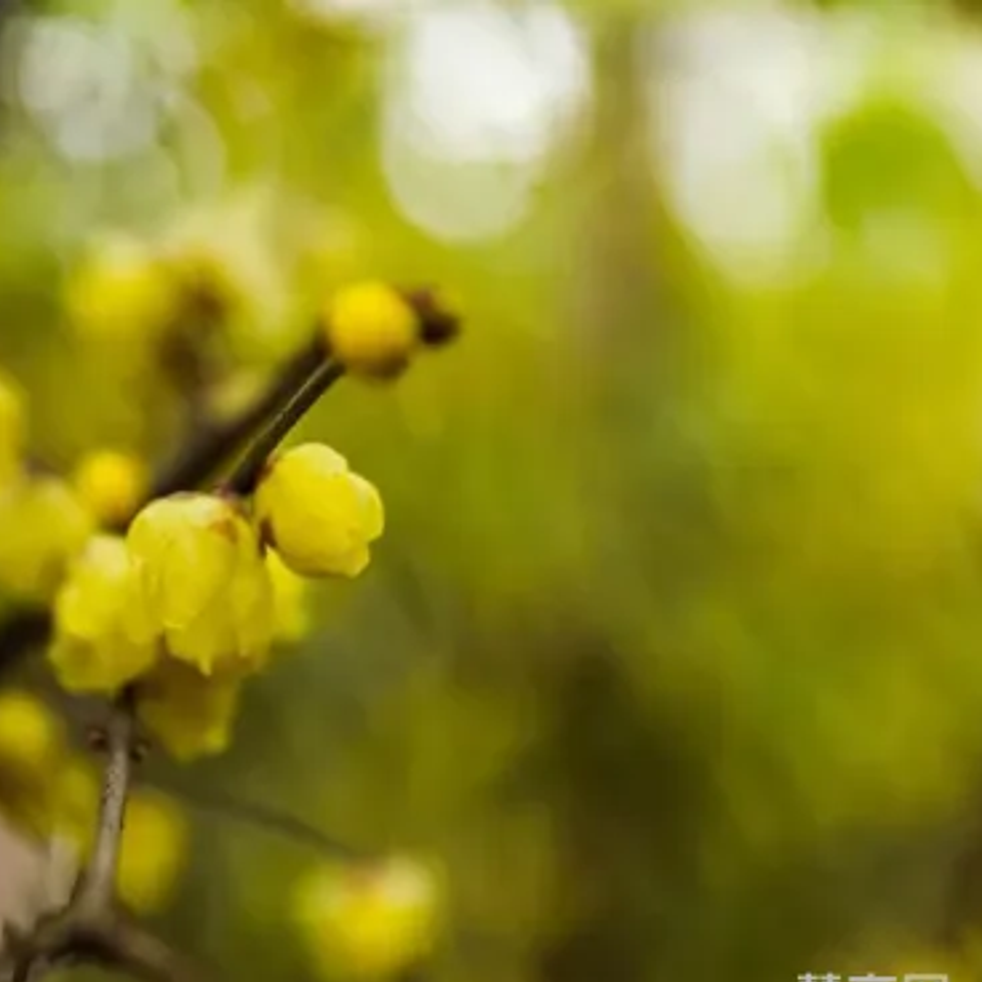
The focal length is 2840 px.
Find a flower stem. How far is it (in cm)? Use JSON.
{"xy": [281, 430], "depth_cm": 31.5}
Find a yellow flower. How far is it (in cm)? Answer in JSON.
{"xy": [204, 580], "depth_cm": 31.8}
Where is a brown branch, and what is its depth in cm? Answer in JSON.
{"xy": [84, 908], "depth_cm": 31.2}
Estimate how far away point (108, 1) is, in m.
0.603
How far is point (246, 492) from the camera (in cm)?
32.6
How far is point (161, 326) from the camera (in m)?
0.410
